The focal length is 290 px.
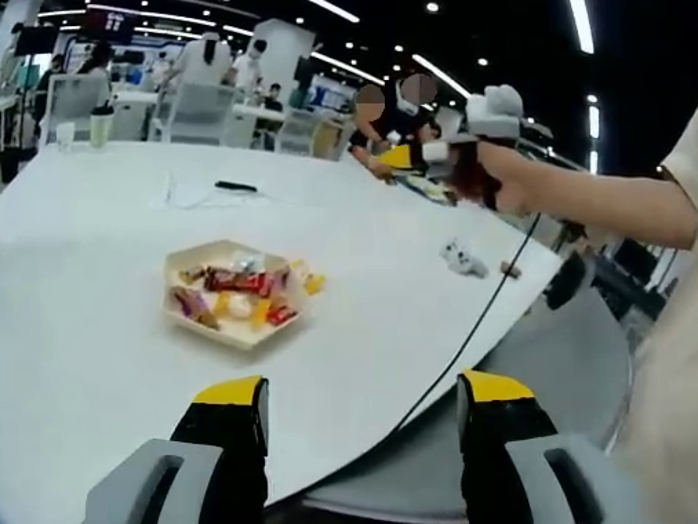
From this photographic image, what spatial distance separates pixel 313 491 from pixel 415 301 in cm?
40.0

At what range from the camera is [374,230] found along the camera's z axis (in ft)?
2.62

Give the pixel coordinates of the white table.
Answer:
[75,319]

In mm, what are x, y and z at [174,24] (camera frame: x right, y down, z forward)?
(-3675, -4759, 3666)

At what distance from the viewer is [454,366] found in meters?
0.41

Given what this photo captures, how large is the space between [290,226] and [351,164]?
1054mm

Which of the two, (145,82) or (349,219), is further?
(145,82)

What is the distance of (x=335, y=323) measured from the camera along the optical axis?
0.42 meters

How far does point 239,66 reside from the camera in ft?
10.74

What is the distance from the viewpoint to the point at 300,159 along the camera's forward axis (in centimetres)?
128.4

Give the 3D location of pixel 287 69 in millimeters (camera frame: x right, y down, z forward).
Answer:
(-1260, -3794, 4829)

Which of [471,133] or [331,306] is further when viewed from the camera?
[331,306]

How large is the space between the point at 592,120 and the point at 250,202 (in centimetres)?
506.8

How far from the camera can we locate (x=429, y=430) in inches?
11.88

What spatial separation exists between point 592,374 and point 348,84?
5906 mm

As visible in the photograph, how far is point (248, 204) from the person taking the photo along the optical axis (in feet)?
2.23

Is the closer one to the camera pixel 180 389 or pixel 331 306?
pixel 180 389

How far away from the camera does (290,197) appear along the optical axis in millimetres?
804
